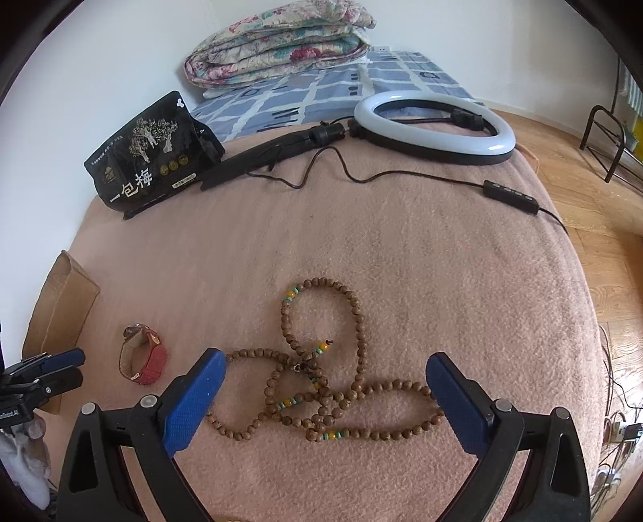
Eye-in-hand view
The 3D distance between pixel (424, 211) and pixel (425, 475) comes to 21 cm.
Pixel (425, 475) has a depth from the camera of 11 cm.
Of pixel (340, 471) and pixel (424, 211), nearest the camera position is pixel (340, 471).
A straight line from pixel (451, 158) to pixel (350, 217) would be 15 cm long.
